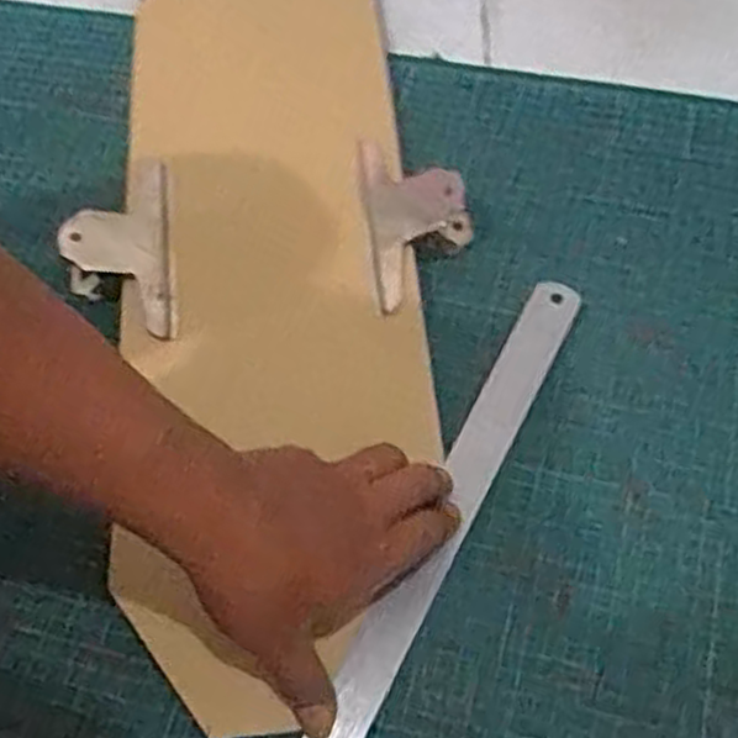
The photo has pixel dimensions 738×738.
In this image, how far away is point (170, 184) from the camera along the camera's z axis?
614 millimetres

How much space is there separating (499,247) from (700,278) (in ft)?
0.416

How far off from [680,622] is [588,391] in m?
0.142

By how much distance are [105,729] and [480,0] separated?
589mm

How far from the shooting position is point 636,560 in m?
0.466

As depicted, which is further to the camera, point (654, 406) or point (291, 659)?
point (654, 406)

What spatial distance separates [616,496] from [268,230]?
0.911ft

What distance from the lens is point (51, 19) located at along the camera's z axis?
0.734 metres

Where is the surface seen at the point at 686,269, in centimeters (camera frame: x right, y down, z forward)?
(19.9, -6.2, 56.6)

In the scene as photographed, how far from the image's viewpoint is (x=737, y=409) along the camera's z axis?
51.3 centimetres

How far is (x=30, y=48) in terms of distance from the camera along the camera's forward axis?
722mm

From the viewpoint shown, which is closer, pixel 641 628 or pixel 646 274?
pixel 641 628

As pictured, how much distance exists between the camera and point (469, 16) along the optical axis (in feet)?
2.395

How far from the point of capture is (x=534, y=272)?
564 mm

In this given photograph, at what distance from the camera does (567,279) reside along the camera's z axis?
0.568 metres

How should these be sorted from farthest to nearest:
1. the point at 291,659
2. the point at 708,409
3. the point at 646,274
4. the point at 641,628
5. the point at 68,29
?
the point at 68,29, the point at 646,274, the point at 708,409, the point at 641,628, the point at 291,659

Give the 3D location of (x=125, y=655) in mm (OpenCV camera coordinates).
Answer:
(-125, 147, 463)

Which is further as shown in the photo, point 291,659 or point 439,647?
point 439,647

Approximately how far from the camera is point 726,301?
555mm

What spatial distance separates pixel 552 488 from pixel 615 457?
4.0 centimetres

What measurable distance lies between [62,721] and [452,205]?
0.361 m

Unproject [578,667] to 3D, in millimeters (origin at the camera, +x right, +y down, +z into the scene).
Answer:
(103, 147, 438)

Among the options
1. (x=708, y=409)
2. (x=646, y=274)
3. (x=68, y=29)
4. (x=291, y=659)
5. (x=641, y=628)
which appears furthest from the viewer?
(x=68, y=29)
